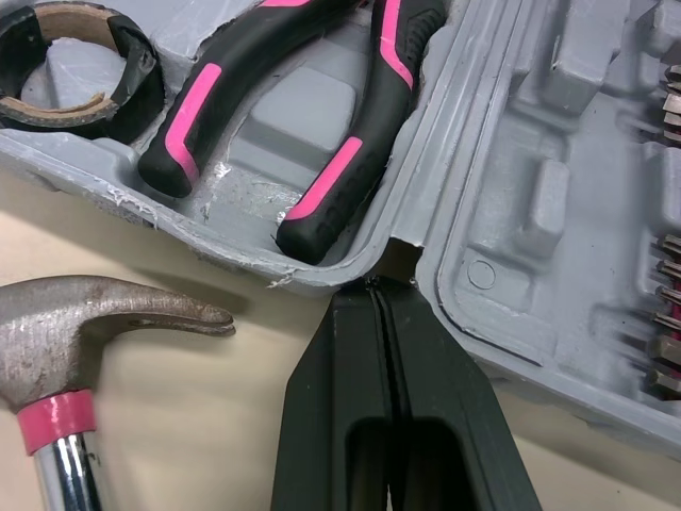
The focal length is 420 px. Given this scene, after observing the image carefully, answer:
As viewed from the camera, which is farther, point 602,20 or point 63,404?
point 602,20

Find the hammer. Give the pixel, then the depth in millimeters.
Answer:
(96, 331), 93 millimeters

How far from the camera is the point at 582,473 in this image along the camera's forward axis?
0.10 metres

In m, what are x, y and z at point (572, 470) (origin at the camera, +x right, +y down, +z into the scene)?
(0.056, 0.050, 0.097)

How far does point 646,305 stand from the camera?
0.11 metres

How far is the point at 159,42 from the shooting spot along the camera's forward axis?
113mm

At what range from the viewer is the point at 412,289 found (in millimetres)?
84

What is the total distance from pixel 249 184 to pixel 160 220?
0.03 meters

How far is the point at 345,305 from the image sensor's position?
0.08m

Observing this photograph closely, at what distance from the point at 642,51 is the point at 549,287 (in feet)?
0.34

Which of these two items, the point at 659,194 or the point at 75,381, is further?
the point at 659,194

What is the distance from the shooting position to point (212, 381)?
0.318 feet

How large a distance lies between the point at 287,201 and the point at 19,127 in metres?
0.06

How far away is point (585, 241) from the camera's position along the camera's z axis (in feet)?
0.37

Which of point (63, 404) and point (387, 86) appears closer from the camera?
point (63, 404)

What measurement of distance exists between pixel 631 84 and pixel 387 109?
0.09 meters

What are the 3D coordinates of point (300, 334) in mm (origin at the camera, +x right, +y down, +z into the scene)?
(-9, 19, 102)

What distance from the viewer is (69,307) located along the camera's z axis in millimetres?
88
